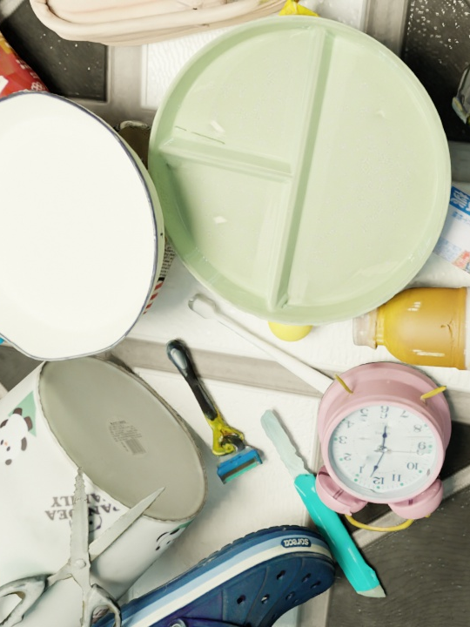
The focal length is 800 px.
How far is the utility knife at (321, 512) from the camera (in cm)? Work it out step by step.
Edges: (262, 416), (374, 597)
True span parallel to the image plane ~ 20.1 cm
Span in the image = sqrt((374 - 262)**2 + (597 - 416)**2) = 213 px
Distance from the camera = focal length * true span / span in the image = 800 * 20.1 / 213 = 75.5 cm
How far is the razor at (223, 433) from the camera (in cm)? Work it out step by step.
Edges: (170, 341), (244, 473)
True span parallel to the image plane ~ 14.0 cm
Span in the image = sqrt((244 - 170)**2 + (473 - 341)**2) = 151 px
Distance from the camera = focal length * true span / span in the image = 800 * 14.0 / 151 = 74.2 cm
